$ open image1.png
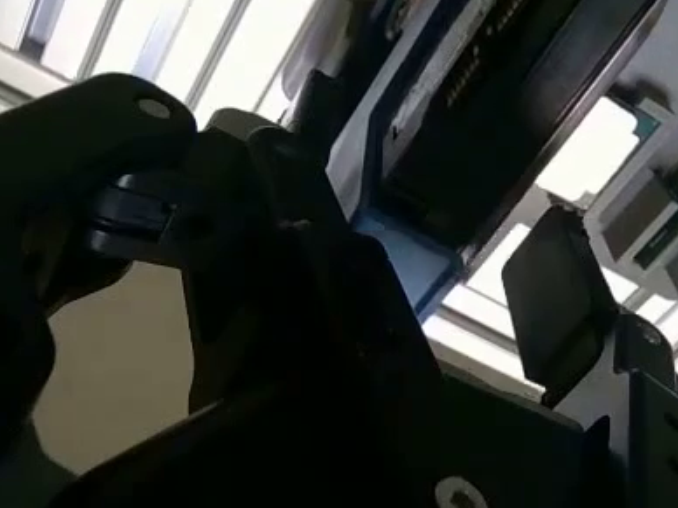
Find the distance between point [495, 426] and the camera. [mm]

88

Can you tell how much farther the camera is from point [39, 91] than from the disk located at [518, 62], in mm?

187

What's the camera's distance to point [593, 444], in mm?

93

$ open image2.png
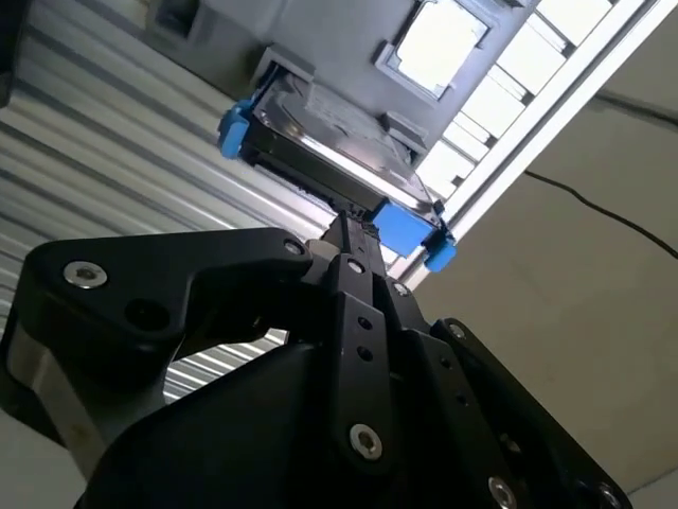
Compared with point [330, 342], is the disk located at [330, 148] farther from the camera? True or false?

true

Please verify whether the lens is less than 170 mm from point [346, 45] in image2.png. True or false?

false

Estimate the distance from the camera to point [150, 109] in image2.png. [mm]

315

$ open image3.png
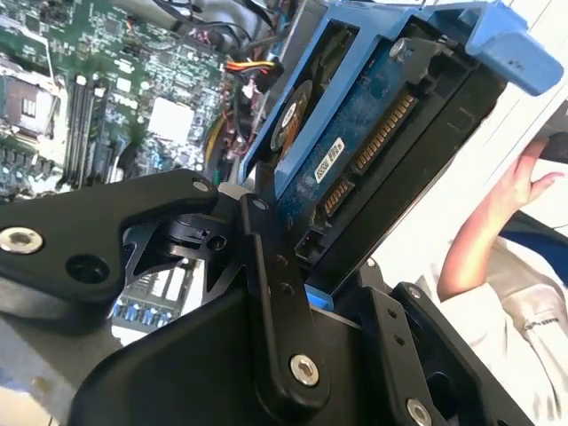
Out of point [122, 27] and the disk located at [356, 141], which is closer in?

disk located at [356, 141]

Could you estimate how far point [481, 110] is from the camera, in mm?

85

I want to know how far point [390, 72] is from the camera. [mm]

99

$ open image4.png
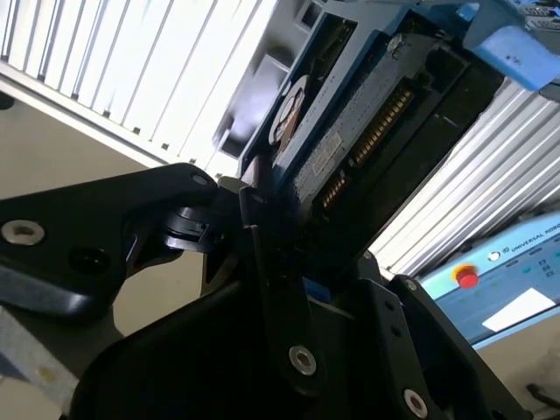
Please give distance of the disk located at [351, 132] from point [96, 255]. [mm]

79

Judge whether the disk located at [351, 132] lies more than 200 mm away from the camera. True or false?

false

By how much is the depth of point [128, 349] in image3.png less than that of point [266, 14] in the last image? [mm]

314

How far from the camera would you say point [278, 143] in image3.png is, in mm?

169

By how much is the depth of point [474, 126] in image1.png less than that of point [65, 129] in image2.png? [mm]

216

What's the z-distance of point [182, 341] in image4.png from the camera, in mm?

68

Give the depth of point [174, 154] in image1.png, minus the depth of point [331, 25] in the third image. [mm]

-55

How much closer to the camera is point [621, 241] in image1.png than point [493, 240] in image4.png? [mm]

226

